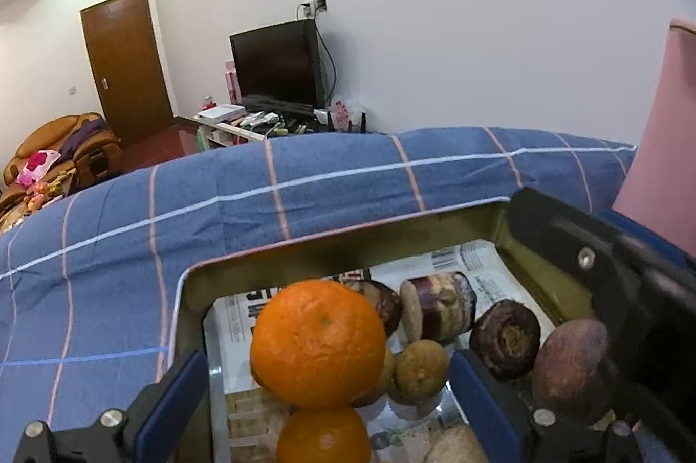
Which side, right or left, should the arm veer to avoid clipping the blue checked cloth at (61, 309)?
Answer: right
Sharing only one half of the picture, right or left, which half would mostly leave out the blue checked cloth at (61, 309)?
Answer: right
